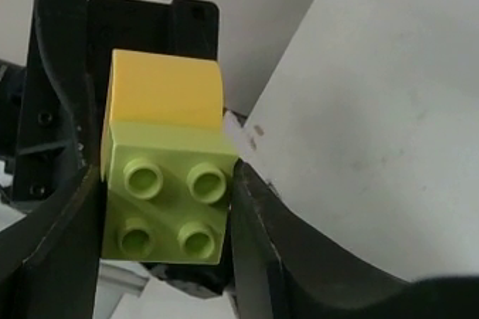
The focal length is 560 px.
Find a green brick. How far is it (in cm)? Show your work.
Location: (167, 170)
Endpoints: (163, 261), (172, 125)
Span in the image = √((172 − 163)² + (261 − 125)²) = 136 px
Actual span ≈ 3.5 cm
Distance = focal length × actual span / span in the image = 560 × 3.5 / 136 = 14.4 cm
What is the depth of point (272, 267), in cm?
8.0
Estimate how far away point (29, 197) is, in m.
0.227
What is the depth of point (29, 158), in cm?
23.4
